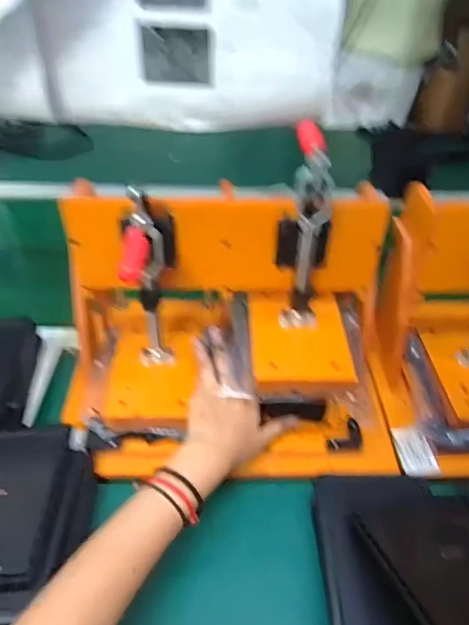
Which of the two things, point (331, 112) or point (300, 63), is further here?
point (331, 112)

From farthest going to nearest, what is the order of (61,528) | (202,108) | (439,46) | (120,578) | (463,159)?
(439,46) > (463,159) > (202,108) > (61,528) > (120,578)

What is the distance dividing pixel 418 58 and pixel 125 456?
2023 millimetres

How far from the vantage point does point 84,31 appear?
0.467 metres

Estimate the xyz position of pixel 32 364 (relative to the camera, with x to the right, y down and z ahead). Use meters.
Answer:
(-0.266, 0.069, 0.641)

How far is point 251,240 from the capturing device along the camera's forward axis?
0.516m

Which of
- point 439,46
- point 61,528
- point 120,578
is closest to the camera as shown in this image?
point 120,578

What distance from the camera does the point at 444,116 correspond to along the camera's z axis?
1.950 metres

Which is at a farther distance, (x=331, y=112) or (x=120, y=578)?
(x=331, y=112)

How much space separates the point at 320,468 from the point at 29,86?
0.493 meters

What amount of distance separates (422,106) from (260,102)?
6.039ft

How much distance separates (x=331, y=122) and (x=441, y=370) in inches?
69.97

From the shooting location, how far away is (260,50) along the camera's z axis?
477 millimetres

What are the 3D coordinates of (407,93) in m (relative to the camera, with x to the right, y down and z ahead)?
(0.712, -0.901, 2.016)

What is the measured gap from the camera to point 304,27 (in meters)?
0.459

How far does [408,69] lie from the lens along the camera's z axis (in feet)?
6.425

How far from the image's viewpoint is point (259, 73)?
0.491 m

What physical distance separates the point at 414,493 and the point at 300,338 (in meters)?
0.191

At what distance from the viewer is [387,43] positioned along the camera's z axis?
6.207ft

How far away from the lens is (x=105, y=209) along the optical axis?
0.503 meters

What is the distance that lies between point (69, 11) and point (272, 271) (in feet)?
1.029

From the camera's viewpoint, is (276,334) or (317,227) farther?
(276,334)

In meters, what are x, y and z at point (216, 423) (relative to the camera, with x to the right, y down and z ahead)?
(-0.018, 0.111, 0.482)
